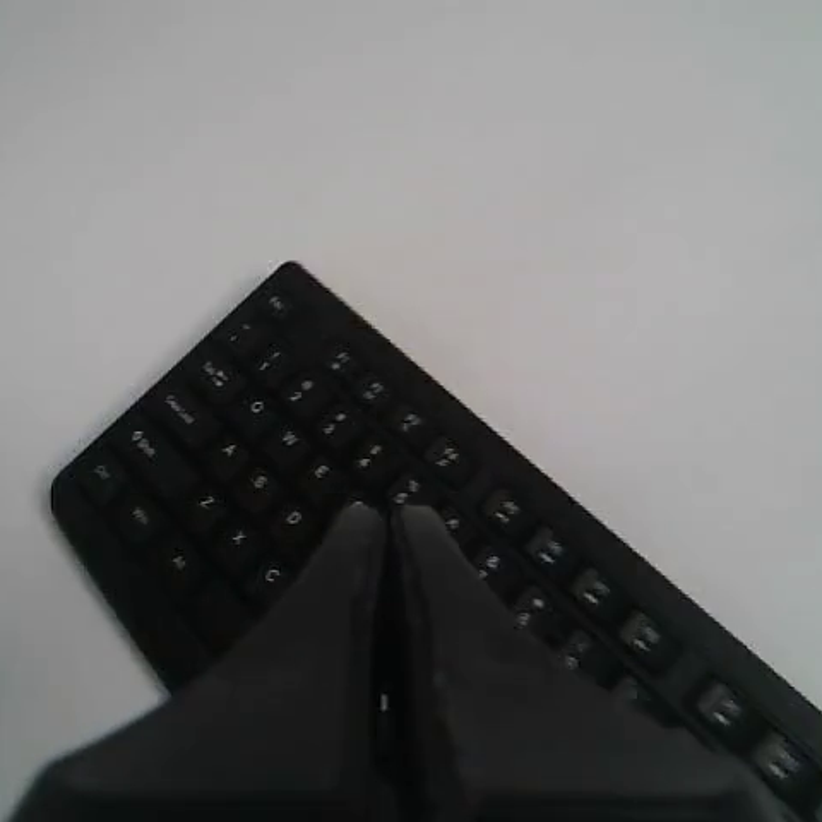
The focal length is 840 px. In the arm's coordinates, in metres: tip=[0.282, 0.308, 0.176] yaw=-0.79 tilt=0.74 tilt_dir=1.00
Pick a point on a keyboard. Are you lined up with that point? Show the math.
Keyboard: at (259, 413)
Going straight down, the gripper lands at: (471, 663)
Error right in the image ≈ -0.077 m
Error up in the image ≈ 0.089 m
Image right, in the arm's axes = (cos(yaw), sin(yaw)) = (cos(-0.79), sin(-0.79)) = (0.704, -0.710)
Image up, in the arm's axes = (-sin(yaw), cos(yaw)) = (0.710, 0.704)
Move = error right × image right + error up × image up = -0.077 × (0.704, -0.710) + 0.089 × (0.710, 0.704) = (0.009, 0.117) m
Goal = tip + move = (0.282, 0.308) + (0.009, 0.117) = (0.291, 0.425) m
Distance to move = √(0.009² + 0.117²) = 0.117 m
Lined up (within 0.02 m)? 0.117 ≥ 0.02, so no
